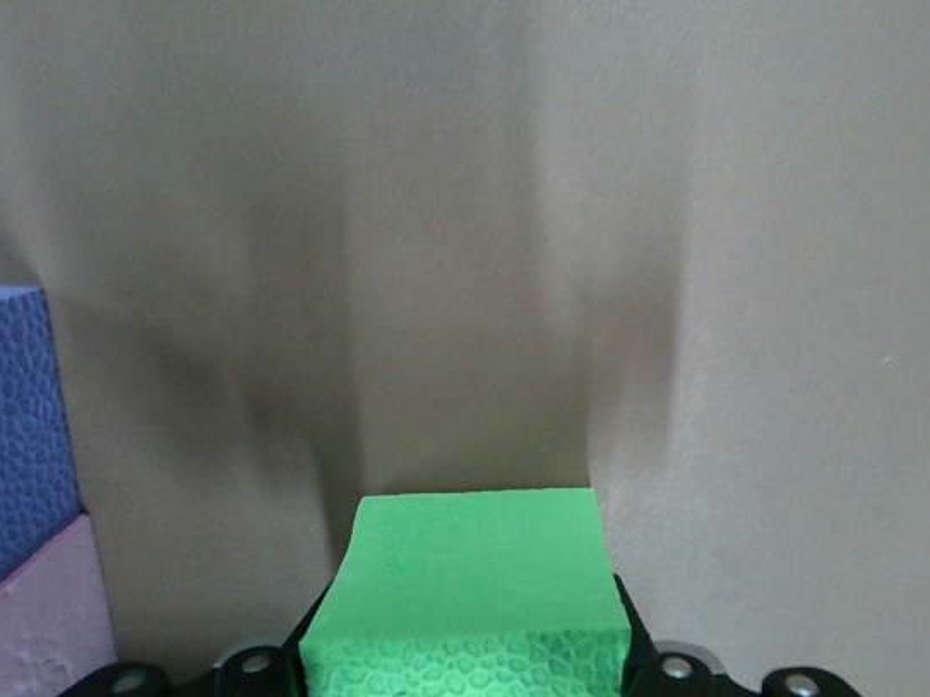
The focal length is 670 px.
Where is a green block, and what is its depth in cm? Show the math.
Pixel: (465, 648)
Endpoints: (300, 644), (628, 632)
Span in pixels = sqrt((628 - 300)**2 + (644 - 632)**2) = 328 px
Real span ~ 5.7 cm
Depth = focal length * real span / span in pixels = 670 * 5.7 / 328 = 11.6 cm
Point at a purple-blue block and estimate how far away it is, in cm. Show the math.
Pixel: (23, 490)
Endpoints: (23, 288), (23, 562)
Span in pixels = 562 - 288 = 274 px
Real span ~ 6.2 cm
Depth = focal length * real span / span in pixels = 670 * 6.2 / 274 = 15.2 cm
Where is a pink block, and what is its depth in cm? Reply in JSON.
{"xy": [41, 627], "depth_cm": 15.5}
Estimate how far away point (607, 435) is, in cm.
16.9
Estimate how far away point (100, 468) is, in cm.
16.7
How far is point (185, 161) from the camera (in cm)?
14.6
